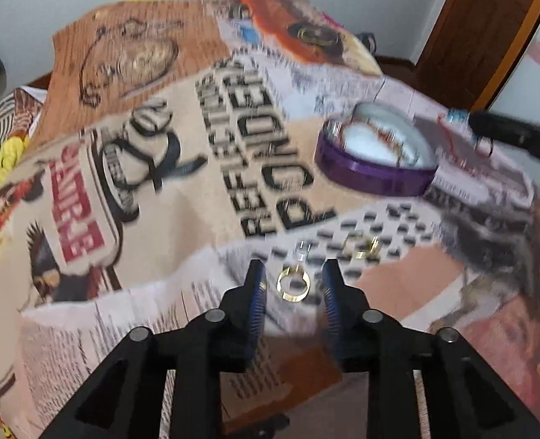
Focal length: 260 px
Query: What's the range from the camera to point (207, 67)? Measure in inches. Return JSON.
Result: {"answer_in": 14.1}
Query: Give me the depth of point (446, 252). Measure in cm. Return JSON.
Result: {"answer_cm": 15.6}
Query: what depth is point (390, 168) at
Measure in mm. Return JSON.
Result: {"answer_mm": 164}
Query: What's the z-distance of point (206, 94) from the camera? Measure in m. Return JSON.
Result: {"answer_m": 0.222}
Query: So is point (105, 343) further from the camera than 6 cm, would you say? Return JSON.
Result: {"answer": true}
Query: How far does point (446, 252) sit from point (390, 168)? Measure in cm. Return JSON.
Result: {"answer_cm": 7.7}
